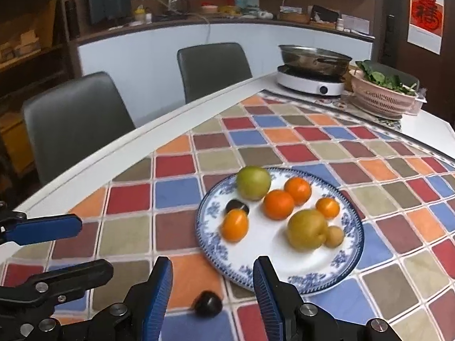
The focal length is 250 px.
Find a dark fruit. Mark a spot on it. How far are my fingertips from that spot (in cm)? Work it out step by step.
Where the fingertips would meet: at (214, 265), depth: about 12.9 cm
Dark fruit: at (207, 303), depth: about 21.4 cm
Ahead = object depth - fingertip depth = 21.4 - 12.9 = 8.5 cm
Right of the fingertips: about -0.5 cm
Down from the fingertips: about 6.2 cm
Distance = sqrt(ahead^2 + right^2 + down^2) = sqrt(8.5^2 + (-0.5)^2 + 6.2^2) = 10.5 cm
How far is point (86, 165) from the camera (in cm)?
44.3
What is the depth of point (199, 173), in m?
0.402
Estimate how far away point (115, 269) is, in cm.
26.6
